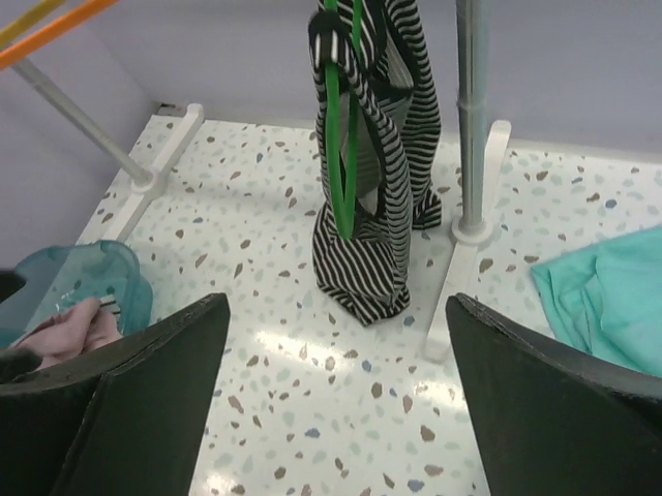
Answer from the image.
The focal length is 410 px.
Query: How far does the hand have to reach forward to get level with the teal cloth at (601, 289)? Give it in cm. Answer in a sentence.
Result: For the fingertips to be even with the teal cloth at (601, 289), the arm must advance 18.2 cm.
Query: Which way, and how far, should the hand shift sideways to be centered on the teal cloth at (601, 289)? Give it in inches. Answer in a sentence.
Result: Laterally, the teal cloth at (601, 289) lies away from the gripper tips by 11.8 in right.
